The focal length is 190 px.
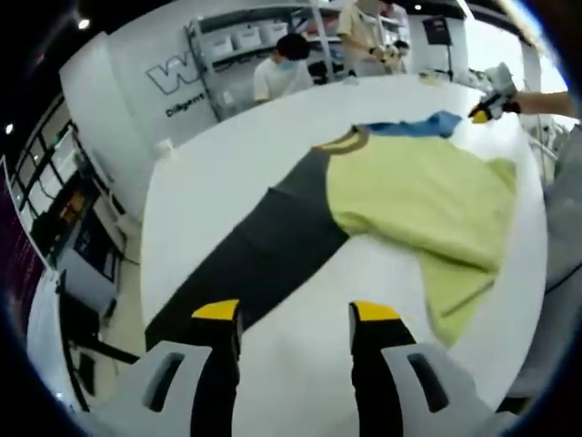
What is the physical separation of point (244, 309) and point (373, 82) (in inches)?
50.59

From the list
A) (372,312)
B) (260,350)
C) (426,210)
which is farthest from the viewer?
(426,210)

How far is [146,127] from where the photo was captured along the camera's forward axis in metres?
1.61

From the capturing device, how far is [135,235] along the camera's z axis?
1.73 m

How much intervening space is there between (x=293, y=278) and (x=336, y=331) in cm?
7.3

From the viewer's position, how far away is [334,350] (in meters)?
0.14

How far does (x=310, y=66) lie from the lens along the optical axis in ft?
6.89

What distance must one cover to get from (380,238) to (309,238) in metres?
0.08

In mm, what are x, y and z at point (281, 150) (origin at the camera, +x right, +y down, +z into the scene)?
(-32, -151, 411)

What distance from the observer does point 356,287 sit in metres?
0.18

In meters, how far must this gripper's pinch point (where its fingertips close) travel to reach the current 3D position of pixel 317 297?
0.07

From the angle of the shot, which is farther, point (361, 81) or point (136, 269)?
point (136, 269)

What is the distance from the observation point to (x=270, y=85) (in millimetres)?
1095

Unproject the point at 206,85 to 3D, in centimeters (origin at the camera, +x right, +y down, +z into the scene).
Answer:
(-109.7, -164.7, 178.7)

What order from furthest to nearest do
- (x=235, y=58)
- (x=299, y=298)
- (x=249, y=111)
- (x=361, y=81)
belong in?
(x=235, y=58) → (x=361, y=81) → (x=249, y=111) → (x=299, y=298)

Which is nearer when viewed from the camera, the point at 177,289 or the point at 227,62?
the point at 177,289

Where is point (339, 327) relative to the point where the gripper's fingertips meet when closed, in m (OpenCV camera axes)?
(0.042, 0.048, 0.029)

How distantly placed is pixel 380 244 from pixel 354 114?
45.9 centimetres

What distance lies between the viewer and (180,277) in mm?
231

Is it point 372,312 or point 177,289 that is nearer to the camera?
point 372,312

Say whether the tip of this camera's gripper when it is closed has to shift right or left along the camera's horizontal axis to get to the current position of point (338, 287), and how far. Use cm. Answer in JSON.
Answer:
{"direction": "right", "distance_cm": 4.5}

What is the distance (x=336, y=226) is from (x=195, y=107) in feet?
8.39

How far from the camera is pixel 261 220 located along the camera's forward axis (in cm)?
26.6

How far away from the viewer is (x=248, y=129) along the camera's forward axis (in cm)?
58.5

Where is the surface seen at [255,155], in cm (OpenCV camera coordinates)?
(-9.2, -14.7, 42.6)

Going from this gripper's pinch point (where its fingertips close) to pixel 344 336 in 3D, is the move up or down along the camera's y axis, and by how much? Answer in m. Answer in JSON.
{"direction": "down", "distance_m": 0.054}

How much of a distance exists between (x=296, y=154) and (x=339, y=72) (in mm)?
2678
